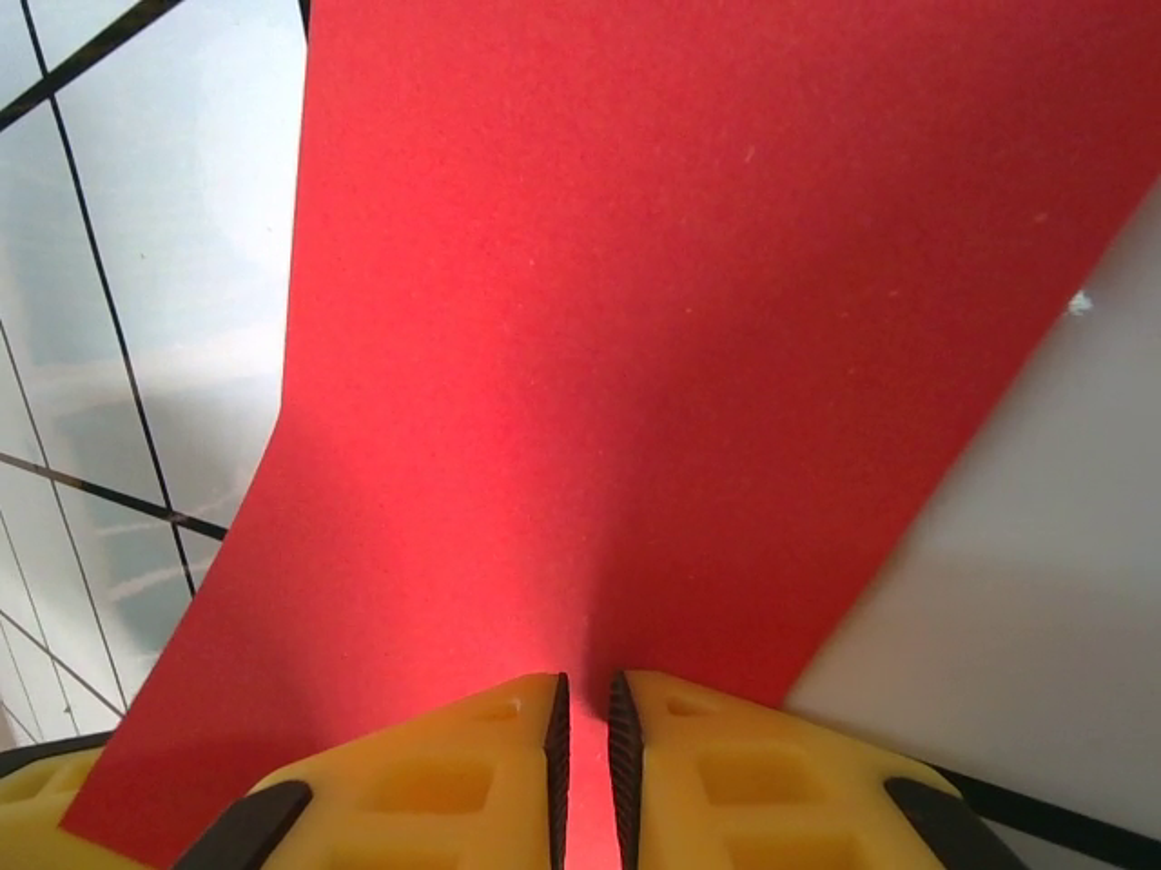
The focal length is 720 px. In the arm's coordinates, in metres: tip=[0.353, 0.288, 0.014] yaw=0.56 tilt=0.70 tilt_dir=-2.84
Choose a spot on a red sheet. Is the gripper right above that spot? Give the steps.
Red sheet: pixel (672, 285)
Spot straight below the gripper: (603, 700)
Offset right in the image ≈ 0.010 m
Offset up in the image ≈ 0.054 m
Image right, in the arm's axes = (cos(yaw), sin(yaw)) = (cos(0.56), sin(0.56)) = (0.847, 0.531)
Image up, in the arm's axes = (-sin(yaw), cos(yaw)) = (-0.531, 0.847)
Move = offset right · image right + offset up · image up = 0.010 · (0.847, 0.531) + 0.054 · (-0.531, 0.847) = (-0.020, 0.051) m
Goal = tip + move = (0.353, 0.288) + (-0.020, 0.051) = (0.333, 0.339) m
Length of the move = √((-0.020)² + 0.051²) = 0.055 m
Lined up (within 0.02 m)? 0.055 ≥ 0.02, so no
